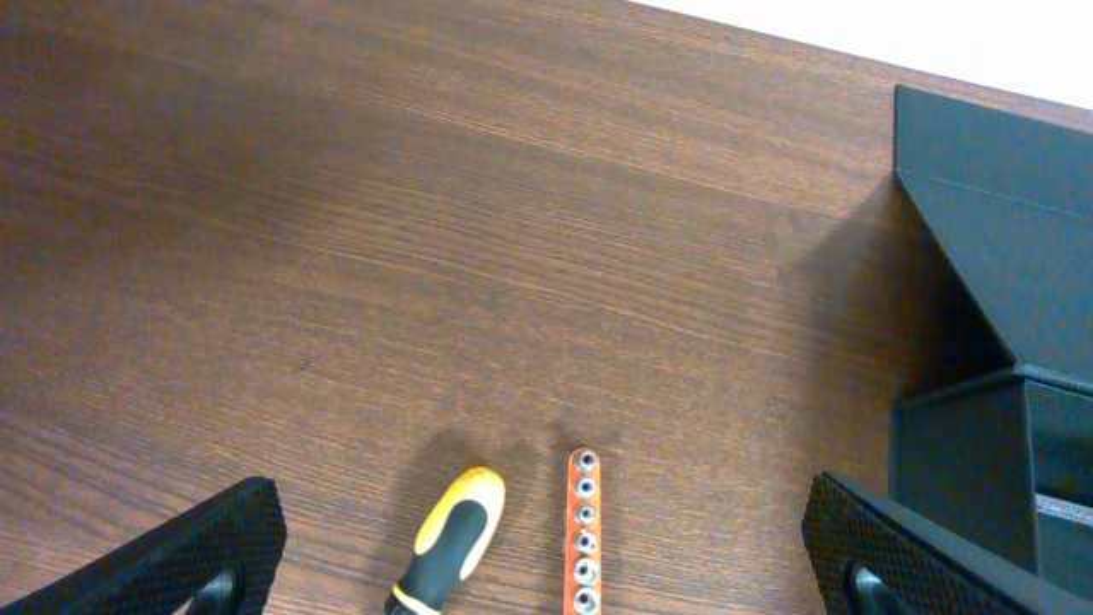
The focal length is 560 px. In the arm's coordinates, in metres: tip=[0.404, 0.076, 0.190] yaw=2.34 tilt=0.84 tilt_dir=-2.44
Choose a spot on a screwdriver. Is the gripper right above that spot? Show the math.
Screwdriver: at (456, 530)
Spot straight below the gripper: (517, 520)
Offset right in the image: about -0.027 m
Offset up in the image: about -0.005 m
Image right, in the arm's axes = (cos(yaw), sin(yaw)) = (cos(2.34), sin(2.34)) = (-0.696, 0.718)
Image up, in the arm's axes = (-sin(yaw), cos(yaw)) = (-0.718, -0.696)
Move = offset right * image right + offset up * image up = -0.027 * (-0.696, 0.718) + (-0.005) * (-0.718, -0.696) = (0.022, -0.016) m
New position = tip + move = (0.404, 0.076) + (0.022, -0.016) = (0.426, 0.060) m
Distance to move = sqrt(0.022^2 + (-0.016)^2) = 0.027 m
Lined up (within 0.02 m)? 0.027 >= 0.02, so no
